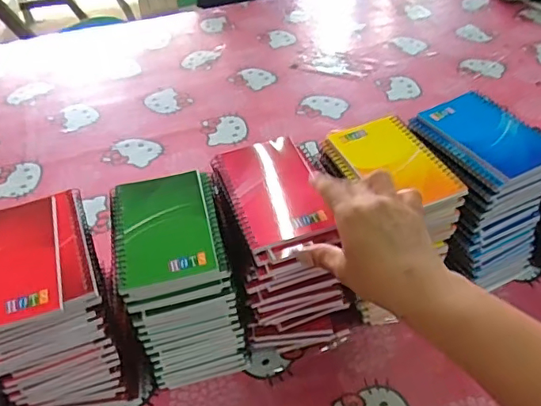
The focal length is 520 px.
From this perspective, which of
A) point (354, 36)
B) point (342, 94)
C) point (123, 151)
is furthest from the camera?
point (354, 36)

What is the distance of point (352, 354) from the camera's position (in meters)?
0.536

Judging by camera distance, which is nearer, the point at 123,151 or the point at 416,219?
the point at 416,219

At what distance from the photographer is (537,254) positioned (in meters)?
0.594

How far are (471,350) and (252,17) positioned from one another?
98.6cm

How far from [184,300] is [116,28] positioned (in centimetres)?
88.5

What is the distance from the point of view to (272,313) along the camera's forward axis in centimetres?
50.1

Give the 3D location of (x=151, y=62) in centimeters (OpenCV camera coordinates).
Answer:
(-23.1, -27.4, 101.4)

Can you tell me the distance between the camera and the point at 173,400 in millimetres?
509

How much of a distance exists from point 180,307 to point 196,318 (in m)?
0.022

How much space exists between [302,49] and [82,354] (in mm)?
764

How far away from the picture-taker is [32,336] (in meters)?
0.416

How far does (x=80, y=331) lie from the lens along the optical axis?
43.5 centimetres

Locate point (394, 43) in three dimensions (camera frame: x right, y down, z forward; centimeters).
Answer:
(24.5, -31.5, 101.2)

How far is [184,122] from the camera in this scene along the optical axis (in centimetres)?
85.6

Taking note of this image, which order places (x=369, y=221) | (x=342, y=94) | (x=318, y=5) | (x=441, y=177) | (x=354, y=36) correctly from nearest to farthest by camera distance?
(x=369, y=221) → (x=441, y=177) → (x=342, y=94) → (x=354, y=36) → (x=318, y=5)

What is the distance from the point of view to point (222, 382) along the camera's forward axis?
1.712ft

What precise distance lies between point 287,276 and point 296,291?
22 millimetres

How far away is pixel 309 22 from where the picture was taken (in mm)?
1128

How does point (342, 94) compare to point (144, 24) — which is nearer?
point (342, 94)

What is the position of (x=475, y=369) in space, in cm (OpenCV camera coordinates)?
(12.8, 10.4, 31.9)

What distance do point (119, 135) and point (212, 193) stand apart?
0.404 m

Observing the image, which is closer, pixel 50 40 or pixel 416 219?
pixel 416 219
